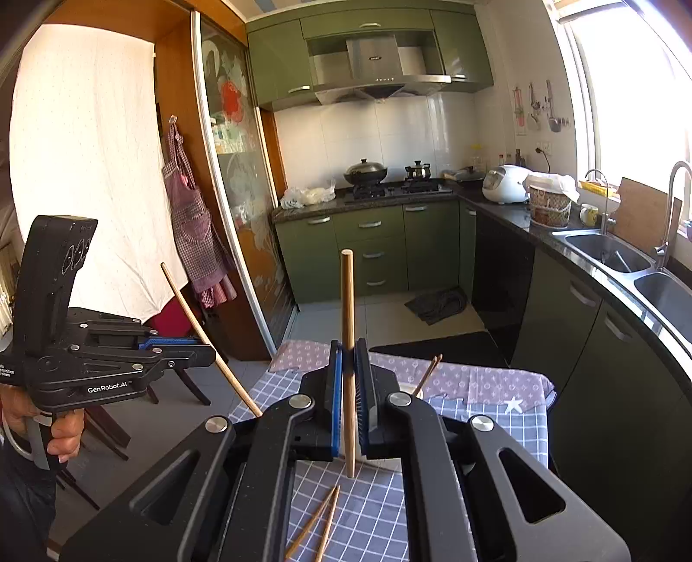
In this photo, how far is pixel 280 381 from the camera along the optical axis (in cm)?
54.9

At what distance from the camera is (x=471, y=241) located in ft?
5.062

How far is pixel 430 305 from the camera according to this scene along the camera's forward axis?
6.255ft

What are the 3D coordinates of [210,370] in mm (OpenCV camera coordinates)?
(-929, 592, 1629)

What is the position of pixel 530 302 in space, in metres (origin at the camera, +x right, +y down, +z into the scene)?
(0.795, 0.072, 0.927)

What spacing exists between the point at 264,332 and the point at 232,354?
491mm

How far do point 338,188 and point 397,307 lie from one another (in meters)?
1.093

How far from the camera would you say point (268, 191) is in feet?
5.908

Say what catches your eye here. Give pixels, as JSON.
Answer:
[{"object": "stove", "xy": [389, 186]}]

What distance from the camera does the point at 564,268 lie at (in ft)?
2.186

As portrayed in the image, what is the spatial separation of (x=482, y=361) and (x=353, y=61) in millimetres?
2158

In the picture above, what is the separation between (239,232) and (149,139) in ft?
2.394

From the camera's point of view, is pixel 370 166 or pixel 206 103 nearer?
pixel 206 103

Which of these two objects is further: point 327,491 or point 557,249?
point 557,249

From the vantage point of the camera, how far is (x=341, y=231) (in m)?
1.781

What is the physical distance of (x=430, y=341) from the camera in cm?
158.1

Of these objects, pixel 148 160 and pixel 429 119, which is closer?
pixel 148 160

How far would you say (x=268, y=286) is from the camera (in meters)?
1.645
